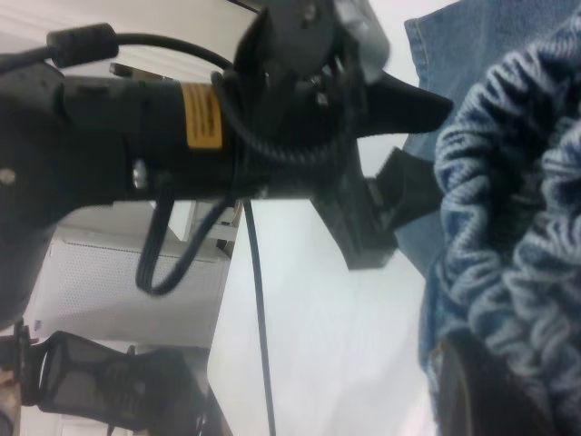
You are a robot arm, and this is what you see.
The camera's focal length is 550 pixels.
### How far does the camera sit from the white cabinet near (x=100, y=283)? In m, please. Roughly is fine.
approx. 2.66 meters

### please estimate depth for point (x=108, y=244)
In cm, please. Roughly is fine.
approx. 268 centimeters

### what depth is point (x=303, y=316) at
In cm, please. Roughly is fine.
approx. 63 centimeters

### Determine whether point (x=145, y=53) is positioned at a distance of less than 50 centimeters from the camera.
no

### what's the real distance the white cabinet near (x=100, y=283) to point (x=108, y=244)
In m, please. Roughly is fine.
approx. 0.19 meters

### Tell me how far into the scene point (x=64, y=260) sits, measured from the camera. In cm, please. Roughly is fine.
approx. 258 centimeters

